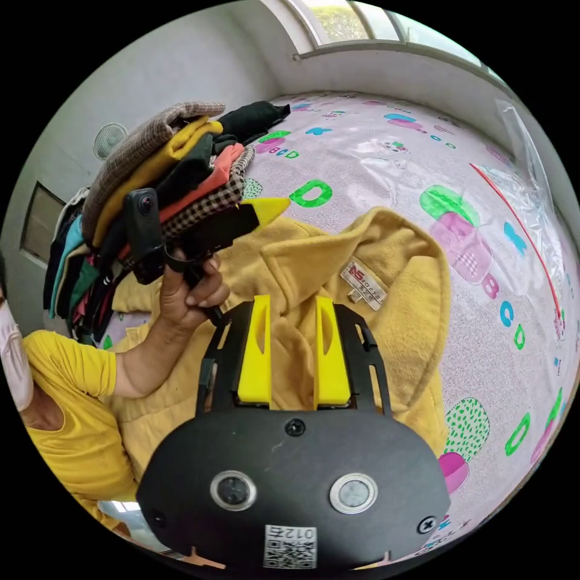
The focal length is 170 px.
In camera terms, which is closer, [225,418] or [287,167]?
[225,418]

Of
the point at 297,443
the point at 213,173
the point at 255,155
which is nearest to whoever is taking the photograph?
the point at 297,443

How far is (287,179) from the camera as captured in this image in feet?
1.211

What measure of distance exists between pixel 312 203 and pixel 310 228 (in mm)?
115

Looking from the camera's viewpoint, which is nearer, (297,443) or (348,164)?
(297,443)

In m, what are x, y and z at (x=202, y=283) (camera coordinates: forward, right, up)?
(0.176, -0.099, 0.013)

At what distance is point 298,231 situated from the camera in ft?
0.788

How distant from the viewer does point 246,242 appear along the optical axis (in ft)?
0.818

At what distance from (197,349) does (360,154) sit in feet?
1.937

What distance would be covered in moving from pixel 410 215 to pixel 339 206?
0.447 ft

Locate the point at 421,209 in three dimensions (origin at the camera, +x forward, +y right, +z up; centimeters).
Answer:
(24.0, 25.0, 16.3)

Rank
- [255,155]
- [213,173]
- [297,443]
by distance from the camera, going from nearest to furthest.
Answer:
[297,443] < [213,173] < [255,155]

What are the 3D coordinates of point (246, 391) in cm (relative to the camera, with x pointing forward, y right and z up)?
(6.0, -1.7, -3.8)

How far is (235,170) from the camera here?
12.87 inches

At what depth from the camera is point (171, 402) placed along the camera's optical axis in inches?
9.29

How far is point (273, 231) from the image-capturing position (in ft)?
0.809

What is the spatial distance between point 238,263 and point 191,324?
0.375 feet

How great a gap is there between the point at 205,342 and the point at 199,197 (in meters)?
0.334

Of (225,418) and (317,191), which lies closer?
(225,418)

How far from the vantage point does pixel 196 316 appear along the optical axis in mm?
192

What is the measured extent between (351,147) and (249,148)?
0.327 m

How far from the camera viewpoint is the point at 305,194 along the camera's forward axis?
331 mm

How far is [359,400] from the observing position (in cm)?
5.7
